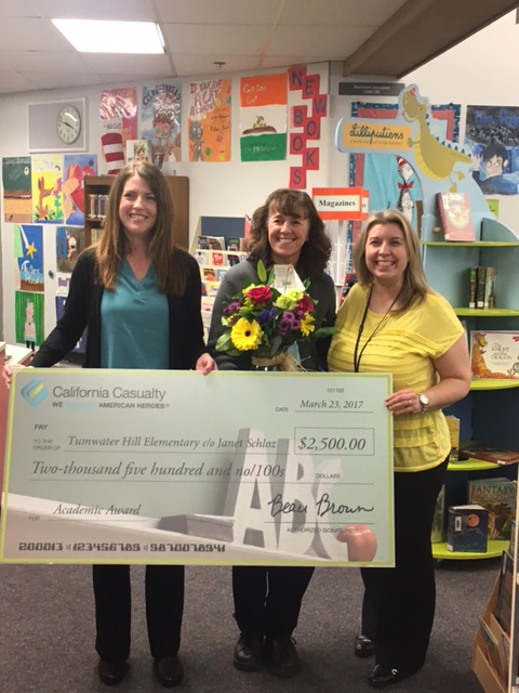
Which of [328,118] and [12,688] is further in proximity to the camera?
[328,118]

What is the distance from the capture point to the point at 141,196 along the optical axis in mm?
1928

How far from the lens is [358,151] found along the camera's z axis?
2893mm

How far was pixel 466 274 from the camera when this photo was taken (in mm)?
3197

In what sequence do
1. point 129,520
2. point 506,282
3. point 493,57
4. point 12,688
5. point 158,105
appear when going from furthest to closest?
1. point 158,105
2. point 493,57
3. point 506,282
4. point 12,688
5. point 129,520

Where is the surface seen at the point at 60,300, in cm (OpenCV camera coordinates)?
(-190, -44, 616)

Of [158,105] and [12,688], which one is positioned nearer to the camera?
[12,688]

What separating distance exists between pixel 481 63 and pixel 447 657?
143 inches

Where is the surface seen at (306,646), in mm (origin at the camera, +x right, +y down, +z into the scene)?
(174, 1111, 2396)

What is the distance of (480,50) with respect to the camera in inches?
167

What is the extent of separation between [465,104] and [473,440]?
7.57 ft

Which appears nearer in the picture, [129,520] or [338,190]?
[129,520]

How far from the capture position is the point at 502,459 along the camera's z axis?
3.04m

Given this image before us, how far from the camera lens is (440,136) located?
299 cm

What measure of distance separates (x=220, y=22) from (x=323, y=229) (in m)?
2.12

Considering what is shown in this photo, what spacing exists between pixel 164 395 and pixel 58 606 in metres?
1.31

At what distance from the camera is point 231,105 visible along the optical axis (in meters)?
4.93

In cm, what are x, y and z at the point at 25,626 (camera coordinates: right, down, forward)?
(-90, 108, 250)

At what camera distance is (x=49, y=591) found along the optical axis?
275cm

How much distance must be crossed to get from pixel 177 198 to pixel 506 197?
245 cm

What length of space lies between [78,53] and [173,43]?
32.3 inches

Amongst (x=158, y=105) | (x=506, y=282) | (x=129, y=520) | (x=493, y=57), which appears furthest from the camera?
(x=158, y=105)

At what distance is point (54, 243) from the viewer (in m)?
6.14
